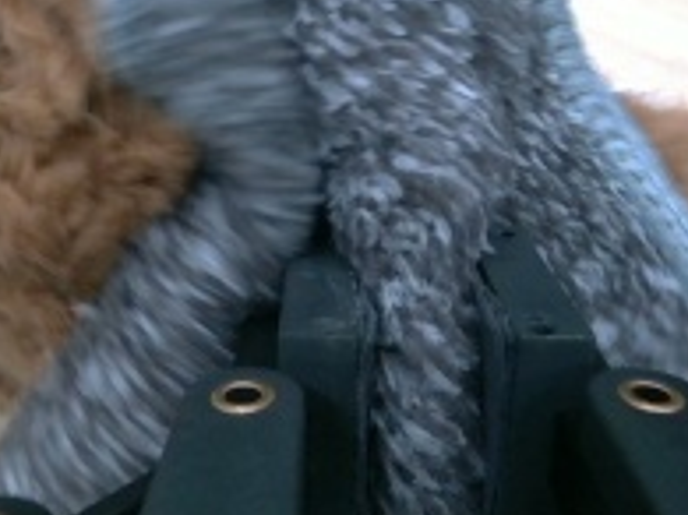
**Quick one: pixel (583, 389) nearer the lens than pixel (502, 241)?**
Yes.

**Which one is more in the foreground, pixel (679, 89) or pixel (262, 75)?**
Pixel (262, 75).

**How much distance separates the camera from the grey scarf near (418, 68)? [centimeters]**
The grey scarf near (418, 68) sits about 9.1 centimetres away.

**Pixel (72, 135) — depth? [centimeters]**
The depth is 10.0 centimetres.

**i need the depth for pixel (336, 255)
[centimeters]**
Somewhere near 9.5 centimetres.

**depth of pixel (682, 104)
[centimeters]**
31.1 centimetres or so.

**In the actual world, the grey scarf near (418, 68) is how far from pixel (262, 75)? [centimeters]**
That's roughly 1.9 centimetres.

